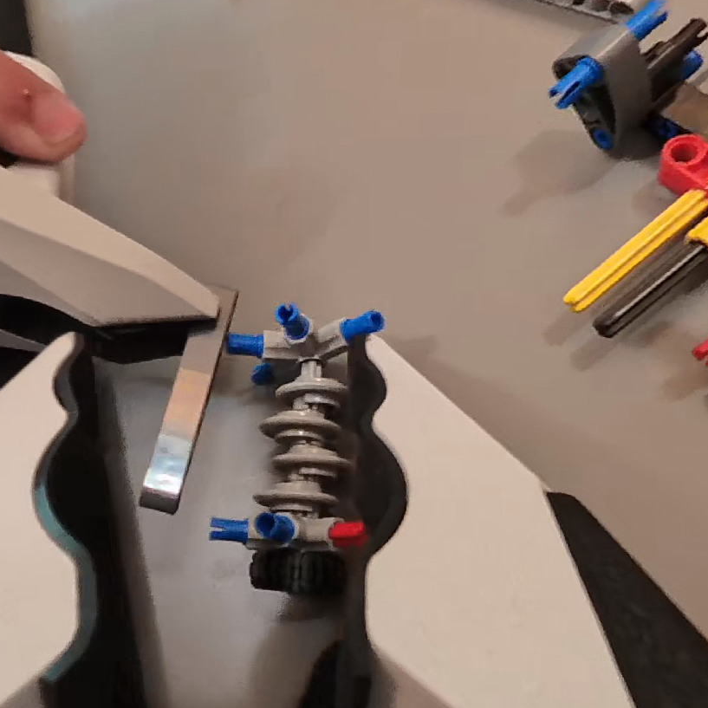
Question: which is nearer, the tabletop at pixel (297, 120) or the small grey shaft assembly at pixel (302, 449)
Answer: the small grey shaft assembly

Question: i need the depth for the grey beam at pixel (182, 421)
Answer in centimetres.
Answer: approximately 14.7 cm

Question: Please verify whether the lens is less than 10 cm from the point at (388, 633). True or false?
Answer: true

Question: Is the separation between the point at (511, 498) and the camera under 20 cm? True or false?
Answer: true

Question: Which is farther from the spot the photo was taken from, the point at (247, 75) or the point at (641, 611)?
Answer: the point at (247, 75)

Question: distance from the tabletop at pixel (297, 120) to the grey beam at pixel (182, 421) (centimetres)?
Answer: approximately 10.2 cm

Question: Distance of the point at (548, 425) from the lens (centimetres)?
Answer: approximately 15.4 cm

